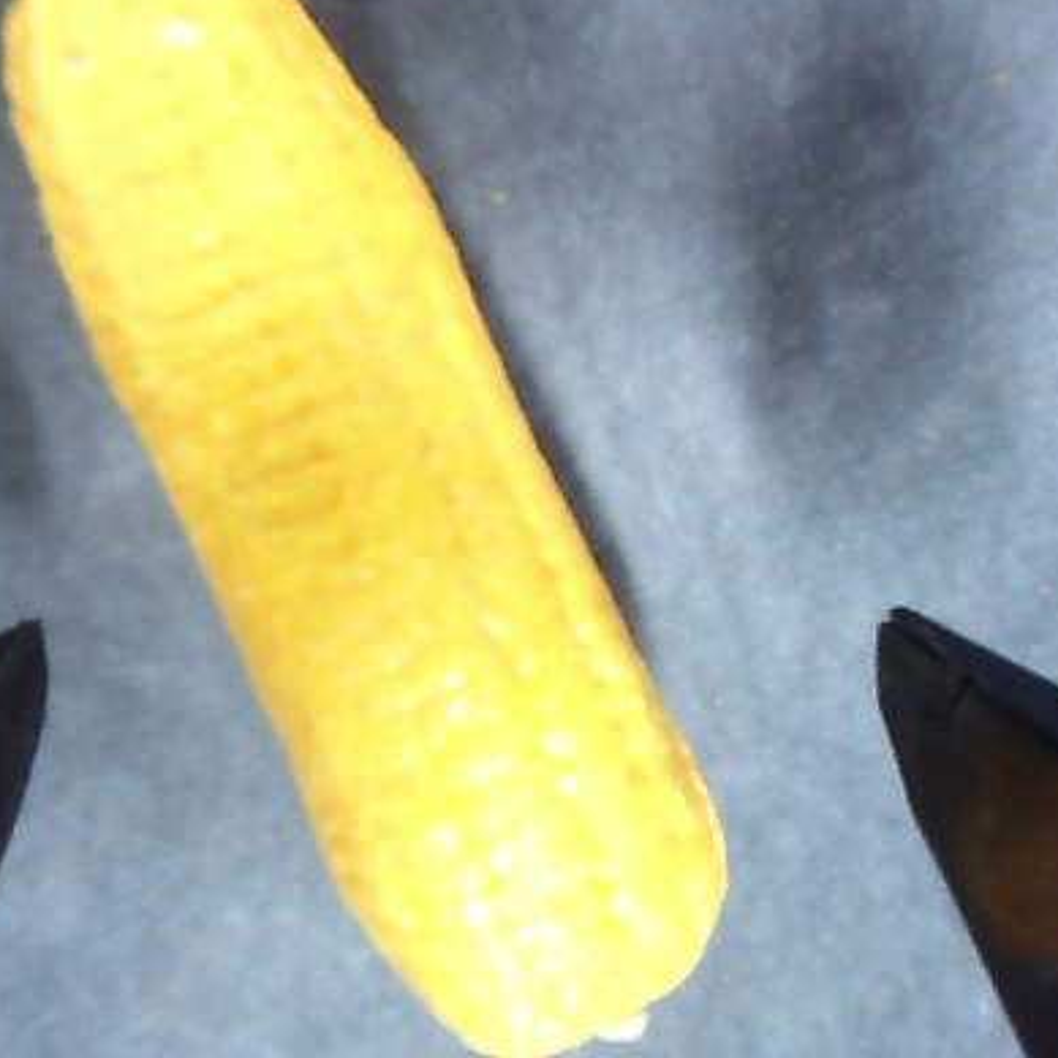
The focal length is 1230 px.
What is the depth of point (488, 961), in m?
0.12
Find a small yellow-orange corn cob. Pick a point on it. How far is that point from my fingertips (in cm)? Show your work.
Where the fingertips would meet: at (465, 656), depth ~ 13.3 cm
Small yellow-orange corn cob: at (365, 488), depth ~ 12.5 cm
Forward = object depth - fingertip depth = 12.5 - 13.3 = -0.8 cm
Right of the fingertips ~ -1.0 cm
Down from the fingertips ~ -1.9 cm
Total distance = sqrt(forward**2 + right**2 + down**2) = sqrt((-0.8)**2 + (-1.0)**2 + (-1.9)**2) = 2.3 cm
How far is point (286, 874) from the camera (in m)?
0.08
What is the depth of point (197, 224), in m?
0.12
